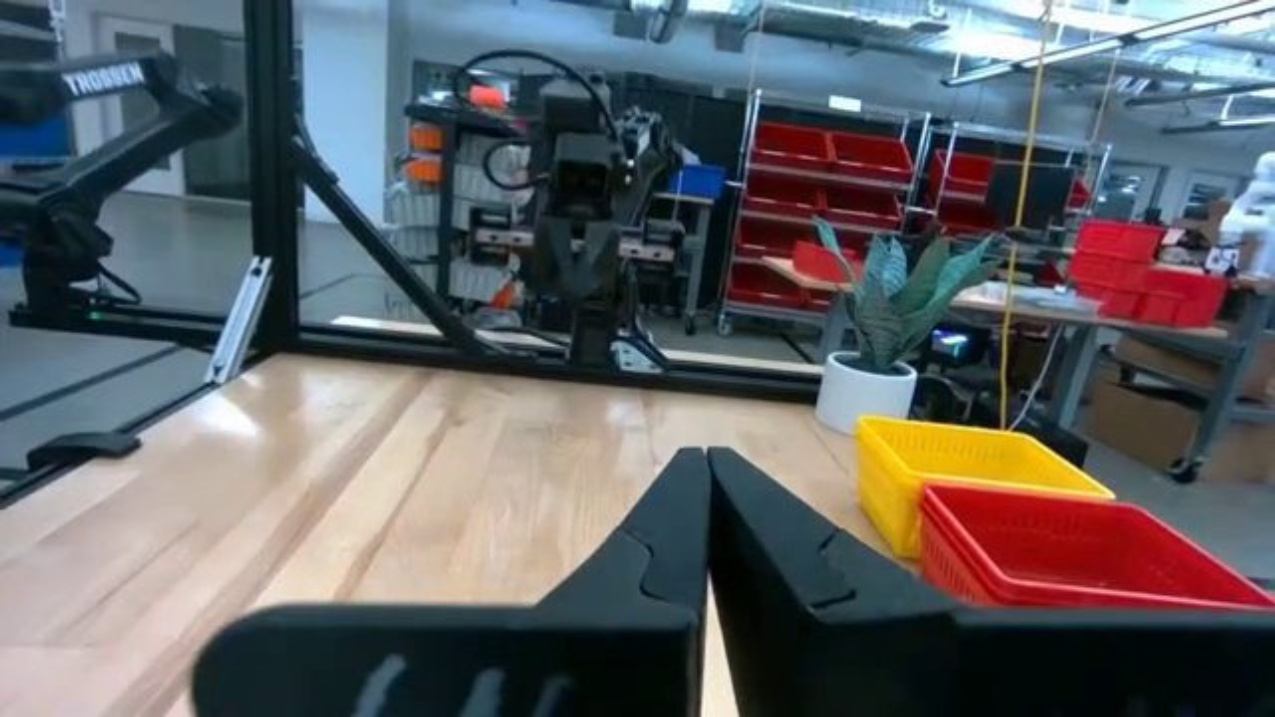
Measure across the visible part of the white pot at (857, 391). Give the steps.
Physical size ~ 9.3 cm
Opposite edges: (822, 387), (909, 406)
Size in the image = sqrt((909 - 822)**2 + (406 - 387)**2) = 89 px
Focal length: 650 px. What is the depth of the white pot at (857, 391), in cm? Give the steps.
Distance from the camera = focal length * physical size / size in the image = 650 * 9.3 / 89 = 67.9 cm
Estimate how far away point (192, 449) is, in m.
0.493
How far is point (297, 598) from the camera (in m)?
0.350
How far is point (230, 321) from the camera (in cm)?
65.6
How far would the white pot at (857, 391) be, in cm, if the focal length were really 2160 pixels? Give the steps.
Distance from the camera = focal length * physical size / size in the image = 2160 * 9.3 / 89 = 225.7 cm
